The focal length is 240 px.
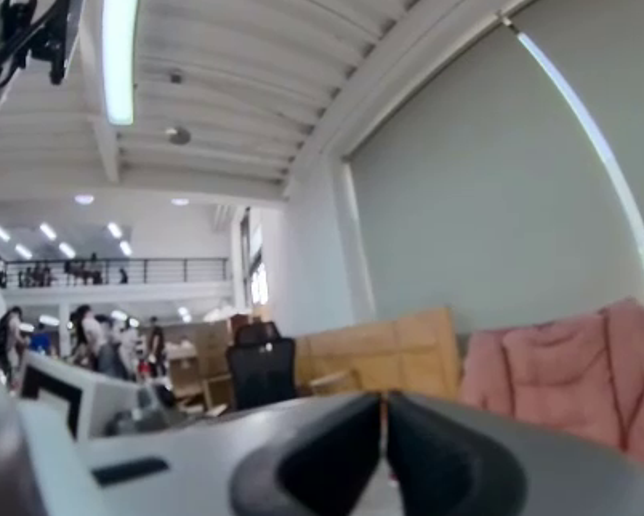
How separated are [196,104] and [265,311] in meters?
2.434

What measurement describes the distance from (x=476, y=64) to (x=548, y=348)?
5.174ft

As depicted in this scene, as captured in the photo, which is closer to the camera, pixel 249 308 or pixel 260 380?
pixel 260 380

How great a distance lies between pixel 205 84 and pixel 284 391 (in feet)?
7.527

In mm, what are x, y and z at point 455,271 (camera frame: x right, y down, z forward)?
(728, 69, 1182)

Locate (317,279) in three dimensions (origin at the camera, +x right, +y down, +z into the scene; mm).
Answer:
(-39, 195, 2201)

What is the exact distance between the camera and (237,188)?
108.00 inches

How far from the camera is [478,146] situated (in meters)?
1.068

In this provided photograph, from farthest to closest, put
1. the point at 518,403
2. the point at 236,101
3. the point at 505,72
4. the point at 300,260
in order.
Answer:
the point at 300,260
the point at 236,101
the point at 505,72
the point at 518,403

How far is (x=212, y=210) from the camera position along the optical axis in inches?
145.06

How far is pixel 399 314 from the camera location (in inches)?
61.42

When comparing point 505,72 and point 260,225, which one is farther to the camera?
point 260,225

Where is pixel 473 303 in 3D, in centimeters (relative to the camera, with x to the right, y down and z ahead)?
(78.2, 23.6, 107.6)

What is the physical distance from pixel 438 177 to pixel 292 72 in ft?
4.482

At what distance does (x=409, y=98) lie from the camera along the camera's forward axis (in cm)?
152.6

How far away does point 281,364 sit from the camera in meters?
1.585

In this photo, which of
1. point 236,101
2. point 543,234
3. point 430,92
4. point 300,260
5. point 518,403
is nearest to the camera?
point 518,403

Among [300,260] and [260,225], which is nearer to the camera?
[300,260]

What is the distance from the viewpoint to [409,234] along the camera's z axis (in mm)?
1502

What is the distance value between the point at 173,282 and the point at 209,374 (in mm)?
1323

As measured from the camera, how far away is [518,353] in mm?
579

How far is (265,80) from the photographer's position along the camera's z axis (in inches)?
66.58

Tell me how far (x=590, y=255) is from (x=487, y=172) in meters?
0.652
